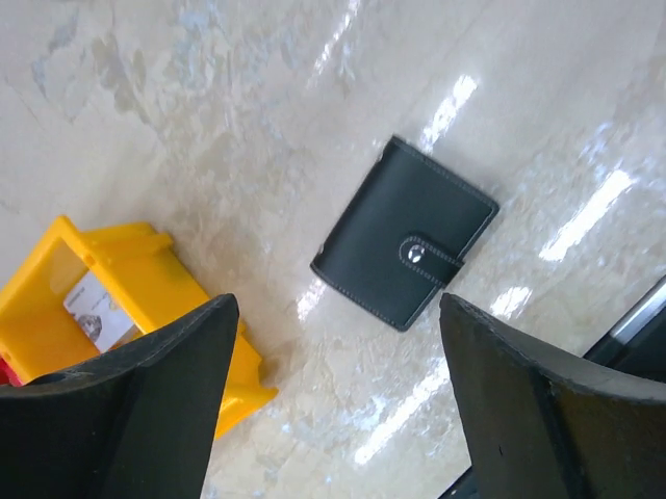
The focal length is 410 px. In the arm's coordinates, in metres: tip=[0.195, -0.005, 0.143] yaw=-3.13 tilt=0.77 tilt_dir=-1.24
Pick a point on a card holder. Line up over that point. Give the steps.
Card holder: pixel (403, 236)
Spot straight below the gripper: (392, 257)
Offset right in the picture: about 0.007 m
Offset up in the picture: about 0.013 m
Picture right, in the arm's axes = (cos(yaw), sin(yaw)) = (cos(-3.13), sin(-3.13)) = (-1.000, -0.012)
Picture up, in the arm's axes = (-sin(yaw), cos(yaw)) = (0.012, -1.000)
Move = offset right * picture right + offset up * picture up = 0.007 * (-1.000, -0.012) + 0.013 * (0.012, -1.000) = (-0.007, -0.013) m
Target = tip + move = (0.195, -0.005) + (-0.007, -0.013) = (0.188, -0.018) m
Distance to move = sqrt((-0.007)^2 + (-0.013)^2) = 0.015 m
Already lined up (within 0.02 m)? 0.015 < 0.02, so yes
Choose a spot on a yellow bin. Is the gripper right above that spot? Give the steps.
Yellow bin: pixel (132, 260)
Spot straight below the gripper: (392, 257)
Offset right in the picture: about -0.169 m
Offset up in the picture: about -0.005 m
Picture right, in the arm's axes = (cos(yaw), sin(yaw)) = (cos(-3.13), sin(-3.13)) = (-1.000, -0.012)
Picture up, in the arm's axes = (-sin(yaw), cos(yaw)) = (0.012, -1.000)
Move = offset right * picture right + offset up * picture up = -0.169 * (-1.000, -0.012) + (-0.005) * (0.012, -1.000) = (0.169, 0.007) m
Target = tip + move = (0.195, -0.005) + (0.169, 0.007) = (0.364, 0.002) m
Distance to move = sqrt(0.169^2 + 0.007^2) = 0.169 m
Lined up (within 0.02 m)? 0.169 >= 0.02, so no
